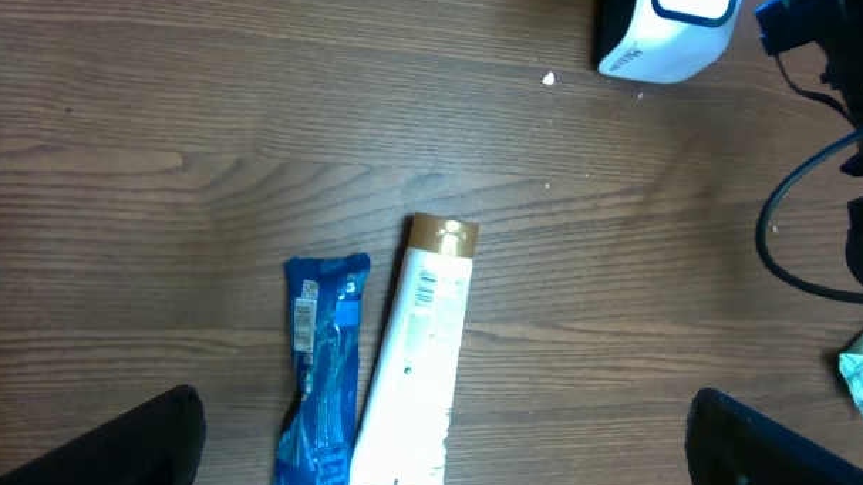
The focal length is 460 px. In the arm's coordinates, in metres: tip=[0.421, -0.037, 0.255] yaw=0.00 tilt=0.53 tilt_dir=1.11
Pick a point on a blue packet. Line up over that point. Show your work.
Blue packet: pixel (326, 282)
Going straight down, the gripper lands at: (355, 302)
Offset right in the image ≈ -0.019 m
Offset up in the image ≈ 0.014 m
Image right, in the arm's axes = (cos(yaw), sin(yaw)) = (cos(0.00), sin(0.00)) = (1.000, 0.000)
Image up, in the arm's axes = (-sin(yaw), cos(yaw)) = (0.000, 1.000)
Move = offset right × image right + offset up × image up = -0.019 × (1.000, 0.000) + 0.014 × (0.000, 1.000) = (-0.019, 0.014) m
Goal = tip + move = (0.421, -0.037) + (-0.019, 0.014) = (0.402, -0.023) m
Length of the move = √((-0.019)² + 0.014²) = 0.024 m
Lined up already (within 0.02 m)? 0.024 ≥ 0.02, so no
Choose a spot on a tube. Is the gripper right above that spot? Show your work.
Tube: pixel (398, 455)
Going straight down, the gripper lands at: (355, 302)
Offset right in the image ≈ 0.035 m
Offset up in the image ≈ -0.116 m
Image right, in the arm's axes = (cos(yaw), sin(yaw)) = (cos(0.00), sin(0.00)) = (1.000, 0.000)
Image up, in the arm's axes = (-sin(yaw), cos(yaw)) = (0.000, 1.000)
Move = offset right × image right + offset up × image up = 0.035 × (1.000, 0.000) + (-0.116) × (0.000, 1.000) = (0.035, -0.116) m
Goal = tip + move = (0.421, -0.037) + (0.035, -0.116) = (0.456, -0.153) m
Length of the move = √(0.035² + (-0.116)²) = 0.121 m
Lined up (within 0.02 m)? 0.121 ≥ 0.02, so no
